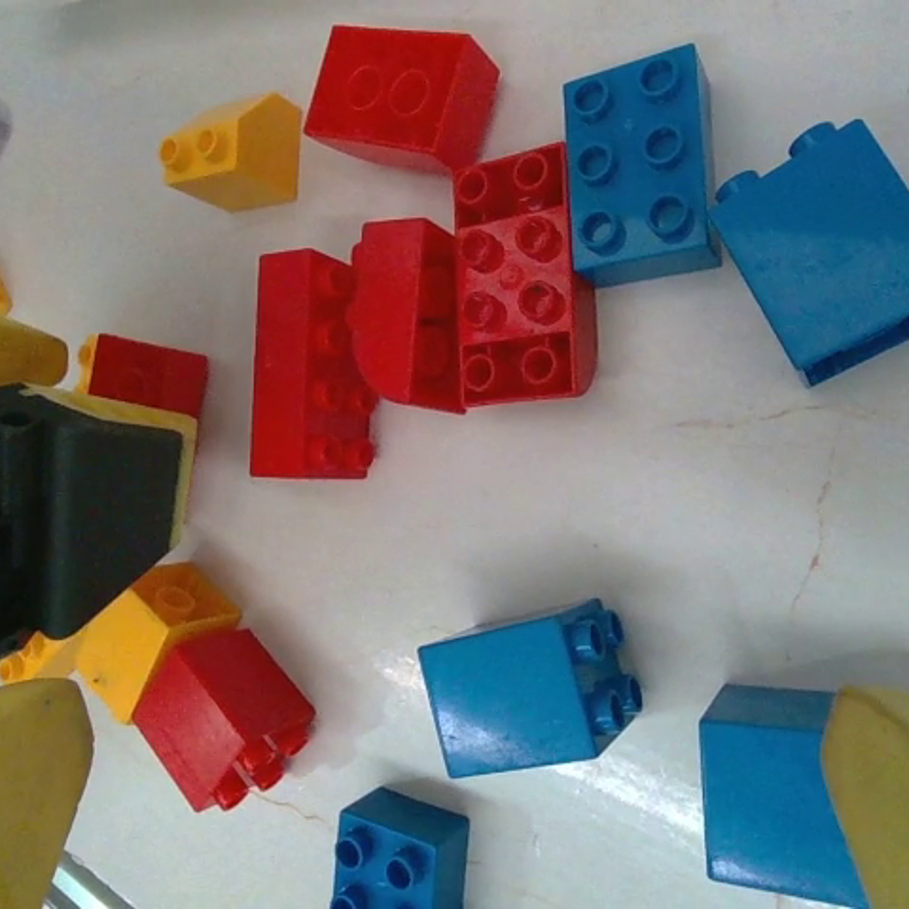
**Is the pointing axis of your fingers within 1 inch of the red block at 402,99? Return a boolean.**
false

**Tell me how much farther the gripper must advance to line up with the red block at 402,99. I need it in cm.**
15.6

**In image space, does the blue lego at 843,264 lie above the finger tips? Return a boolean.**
true

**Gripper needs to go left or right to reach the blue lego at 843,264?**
right

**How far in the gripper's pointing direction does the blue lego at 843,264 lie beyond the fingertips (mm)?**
73

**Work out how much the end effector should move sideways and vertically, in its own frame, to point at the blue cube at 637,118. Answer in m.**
0.042 to the right, 0.065 up

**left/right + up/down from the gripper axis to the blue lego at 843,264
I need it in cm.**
7.3 to the right, 4.2 up

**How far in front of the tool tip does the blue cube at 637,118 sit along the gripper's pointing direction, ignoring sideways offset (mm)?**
121

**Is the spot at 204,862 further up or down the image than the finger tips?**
down

